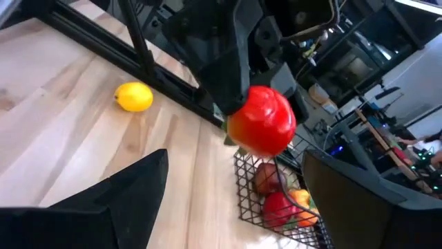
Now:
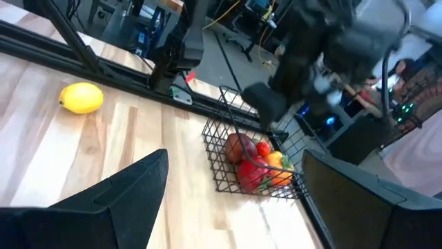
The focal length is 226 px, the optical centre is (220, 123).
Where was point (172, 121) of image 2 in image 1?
[208, 137]
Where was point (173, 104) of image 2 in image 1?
[212, 120]
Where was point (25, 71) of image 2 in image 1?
[91, 62]
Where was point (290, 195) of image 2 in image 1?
[312, 243]
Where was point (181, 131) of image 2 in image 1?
[214, 149]
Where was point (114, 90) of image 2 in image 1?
[162, 96]
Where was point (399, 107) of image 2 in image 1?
[437, 174]
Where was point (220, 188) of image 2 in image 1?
[244, 217]
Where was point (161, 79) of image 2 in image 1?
[205, 95]
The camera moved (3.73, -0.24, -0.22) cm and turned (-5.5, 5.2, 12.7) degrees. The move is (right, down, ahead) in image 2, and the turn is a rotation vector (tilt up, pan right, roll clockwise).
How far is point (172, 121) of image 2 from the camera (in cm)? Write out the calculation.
In image 1: (208, 137)
Lens distortion: small
Corrected for the turn = (208, 137) rotated by (5.5, -5.2, -12.7) degrees = (188, 120)
Disparity in x = 188 − 172 = 16 px
Pixels from centre = 188 − 220 = -32 px
Depth = (focal length × move right − pixels from centre × move ahead) / disparity = (226 × 3.73 − (-32) × (-0.22)) / 16 = (842.98 − 7.04) / 16 = 835.94 / 16 = 52.2 cm
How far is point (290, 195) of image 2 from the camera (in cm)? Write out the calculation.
In image 1: (312, 243)
Lens distortion: small
Corrected for the turn = (312, 243) rotated by (5.5, -5.2, -12.7) degrees = (306, 194)
Disparity in x = 306 − 290 = 16 px
Pixels from centre = 306 − 220 = 86 px
Depth = (focal length × move right − pixels from centre × move ahead) / disparity = (226 × 3.73 − 86 × (-0.22)) / 16 = (842.98 − (-18.92)) / 16 = 861.9 / 16 = 53.9 cm
